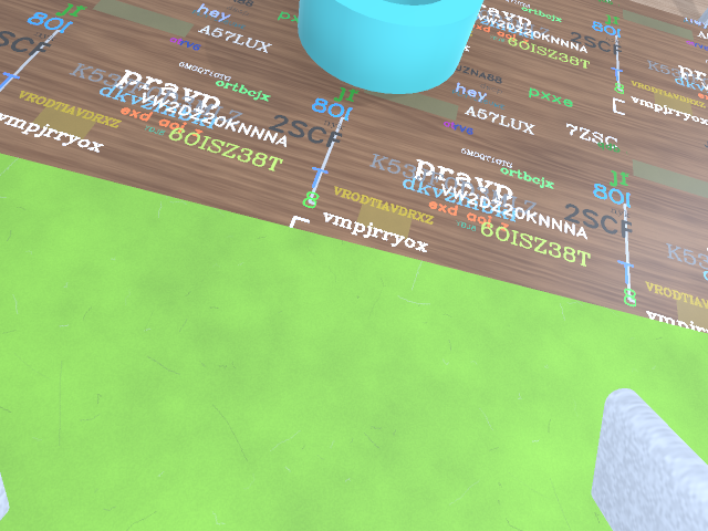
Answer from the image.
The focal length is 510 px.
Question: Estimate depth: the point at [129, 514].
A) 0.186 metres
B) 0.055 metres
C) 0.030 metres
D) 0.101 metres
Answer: A) 0.186 metres

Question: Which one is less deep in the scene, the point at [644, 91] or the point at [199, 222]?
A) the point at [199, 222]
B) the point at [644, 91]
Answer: A) the point at [199, 222]

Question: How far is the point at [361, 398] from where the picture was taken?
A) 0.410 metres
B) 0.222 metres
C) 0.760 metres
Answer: B) 0.222 metres

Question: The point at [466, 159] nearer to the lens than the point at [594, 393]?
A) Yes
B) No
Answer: B) No

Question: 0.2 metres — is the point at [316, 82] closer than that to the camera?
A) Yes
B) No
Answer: B) No

